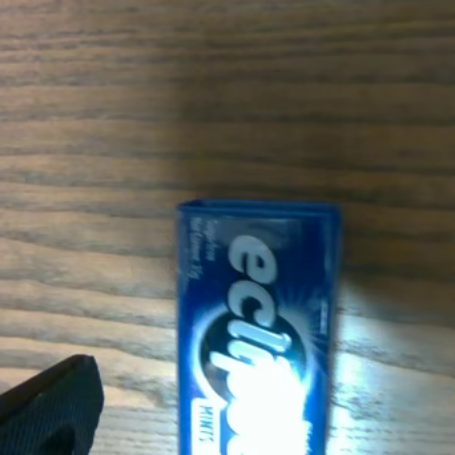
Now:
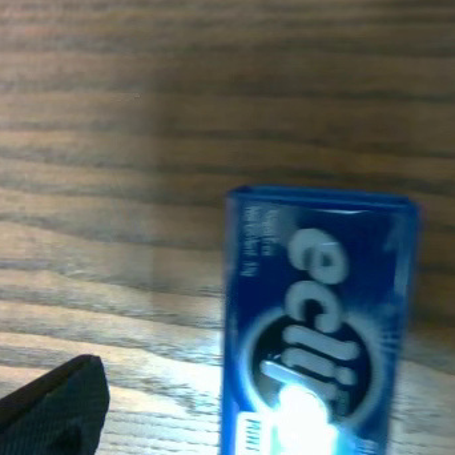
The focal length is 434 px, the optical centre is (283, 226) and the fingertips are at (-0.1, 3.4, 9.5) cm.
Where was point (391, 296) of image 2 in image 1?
[318, 292]
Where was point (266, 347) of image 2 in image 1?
[213, 340]
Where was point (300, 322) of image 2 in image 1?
[241, 318]
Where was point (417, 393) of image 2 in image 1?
[360, 382]
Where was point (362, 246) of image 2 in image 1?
[289, 250]
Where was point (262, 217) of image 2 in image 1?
[205, 226]
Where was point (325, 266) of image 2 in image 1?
[259, 268]
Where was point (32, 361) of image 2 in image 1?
[18, 362]
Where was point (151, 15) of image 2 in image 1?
[114, 52]
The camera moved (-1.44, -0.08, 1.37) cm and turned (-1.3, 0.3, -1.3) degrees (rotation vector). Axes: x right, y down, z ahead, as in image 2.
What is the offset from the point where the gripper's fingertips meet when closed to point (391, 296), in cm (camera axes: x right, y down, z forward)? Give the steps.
In image 1: (318, 292)
Lens distortion: small
Without the rotation = (318, 292) rotated by (1.3, -0.3, 1.3) degrees = (314, 283)
Shift in x = 314 − 391 = -77 px
Pixels from centre = 314 − 283 = 31 px
Depth = (focal length × move right − pixels from centre × move ahead) ÷ shift = (434 × (-1.44) − 31 × 1.37) ÷ (-77) = (-624.96 − 42.47) ÷ (-77) = -667.43 ÷ (-77) = 8.7 cm
Right of the camera = (x − centre x) × depth ÷ focal length = (391 − 283) × 8.7 ÷ 434 = 2.2 cm
Down from the camera = (y − centre y) × depth ÷ focal length = (296 − 226) × 8.7 ÷ 434 = 1.4 cm
From the fingertips = (right, down, depth) − fingertips = (2.2, 1.4, 8.7) − (-0.1, 3.4, 9.5) = (2.3, -2.0, -0.8) cm
Would closing now pinch that exact spot? no
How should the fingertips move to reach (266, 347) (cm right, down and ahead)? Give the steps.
In image 1: (213, 340)
Lens distortion: small
Without the rotation = (213, 340) rotated by (1.3, -0.3, 1.3) degrees = (209, 328)
Shift in x = 209 − 266 = -57 px
Pixels from centre = 209 − 283 = -74 px
Depth = (focal length × move right − pixels from centre × move ahead) ÷ shift = (434 × (-1.44) − (-74) × 1.37) ÷ (-57) = (-624.96 − (-101.38)) ÷ (-57) = -523.58 ÷ (-57) = 9.2 cm
Right of the camera = (x − centre x) × depth ÷ focal length = (266 − 283) × 9.2 ÷ 434 = -0.4 cm
Down from the camera = (y − centre y) × depth ÷ focal length = (347 − 226) × 9.2 ÷ 434 = 2.6 cm
From the fingertips = (right, down, depth) − fingertips = (-0.4, 2.6, 9.2) − (-0.1, 3.4, 9.5) = (-0.3, -0.8, -0.3) cm
Would closing now pinch that exact spot? yes
